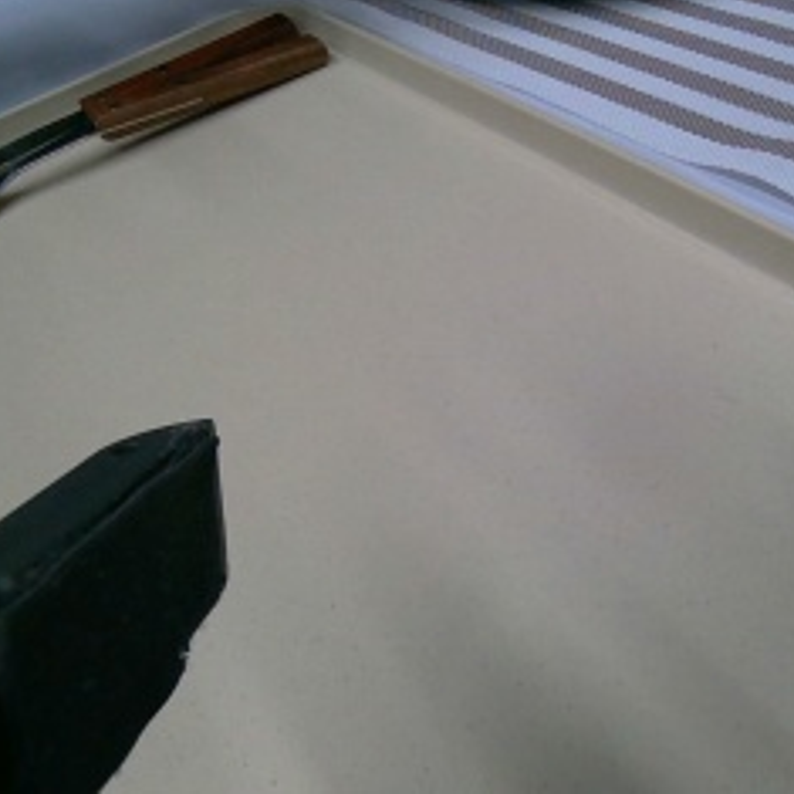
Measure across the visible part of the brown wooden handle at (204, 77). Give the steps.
Physical span ≈ 9.2 cm
Edge pixels: (96, 121), (306, 37)
Span in pixels = √((306 − 96)² + (121 − 37)²) = 226 px
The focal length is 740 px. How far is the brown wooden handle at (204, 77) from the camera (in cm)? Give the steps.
Distance from the camera = focal length × physical span / span in pixels = 740 × 9.2 / 226 = 30.1 cm
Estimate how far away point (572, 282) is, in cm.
20.5
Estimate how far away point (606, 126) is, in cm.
25.7
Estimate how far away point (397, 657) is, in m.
0.147
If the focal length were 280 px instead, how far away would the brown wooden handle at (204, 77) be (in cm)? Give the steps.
Distance from the camera = focal length × physical span / span in pixels = 280 × 9.2 / 226 = 11.4 cm
